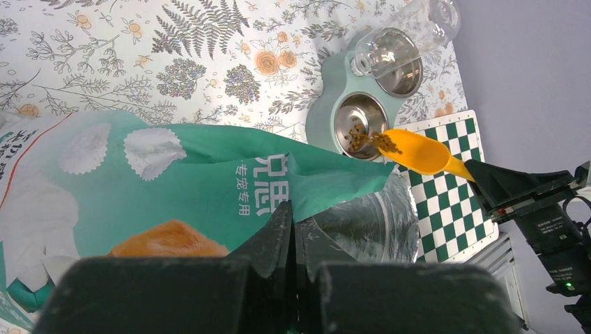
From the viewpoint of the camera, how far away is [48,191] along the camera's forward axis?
0.20 metres

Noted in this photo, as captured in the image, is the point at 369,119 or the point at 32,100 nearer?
the point at 32,100

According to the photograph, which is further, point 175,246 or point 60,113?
point 60,113

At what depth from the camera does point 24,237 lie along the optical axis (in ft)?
0.67

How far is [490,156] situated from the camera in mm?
767

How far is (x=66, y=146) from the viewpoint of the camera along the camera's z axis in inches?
8.32

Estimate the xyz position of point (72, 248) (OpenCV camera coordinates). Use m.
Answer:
(-0.146, 0.051, 0.193)

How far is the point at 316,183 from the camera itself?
15.0 cm

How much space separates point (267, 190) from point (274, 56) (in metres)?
0.40

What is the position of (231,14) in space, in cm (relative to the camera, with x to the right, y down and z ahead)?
(-10.2, -24.4, 46.7)

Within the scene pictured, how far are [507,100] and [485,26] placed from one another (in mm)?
178

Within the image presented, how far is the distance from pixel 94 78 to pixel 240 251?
405mm

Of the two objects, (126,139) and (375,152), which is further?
(375,152)

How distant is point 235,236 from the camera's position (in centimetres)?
16.1

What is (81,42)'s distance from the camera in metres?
0.37

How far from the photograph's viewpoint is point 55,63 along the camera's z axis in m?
0.36

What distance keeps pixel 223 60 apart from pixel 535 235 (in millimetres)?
507

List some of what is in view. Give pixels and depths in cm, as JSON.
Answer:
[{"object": "teal bag", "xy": [209, 164], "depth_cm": 17.1}]
